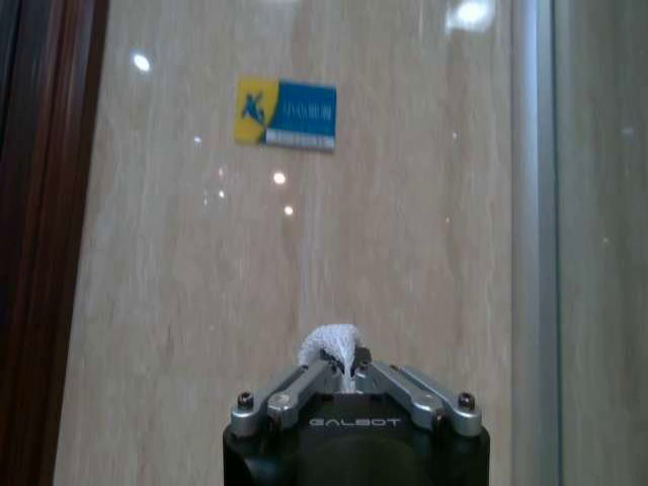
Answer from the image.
The z-distance from the camera to the spot at (43, 31) is 36.7 cm.
Straight-line distance, the spot at (43, 31) to the spot at (111, 270): 21.6 cm.
distance from the spot at (180, 358) to the spot at (449, 284) is roughly 31.9 cm
Measured point to point, the spot at (530, 310) and the spot at (330, 200) are 24.9 cm apart.
